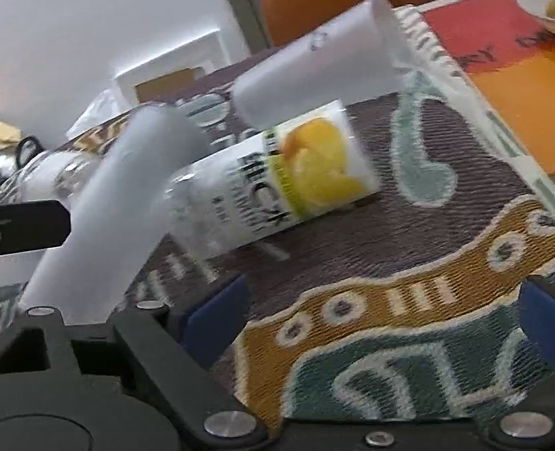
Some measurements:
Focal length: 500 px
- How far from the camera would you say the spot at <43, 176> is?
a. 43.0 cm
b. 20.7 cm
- a.
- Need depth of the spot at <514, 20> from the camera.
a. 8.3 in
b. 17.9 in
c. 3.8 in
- b.
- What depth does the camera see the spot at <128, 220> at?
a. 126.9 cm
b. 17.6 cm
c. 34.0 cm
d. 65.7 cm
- c.
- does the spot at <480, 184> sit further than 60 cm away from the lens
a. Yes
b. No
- b.
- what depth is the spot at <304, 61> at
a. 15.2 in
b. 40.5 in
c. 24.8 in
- a.
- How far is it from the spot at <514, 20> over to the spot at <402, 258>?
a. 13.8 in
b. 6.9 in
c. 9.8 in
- a.
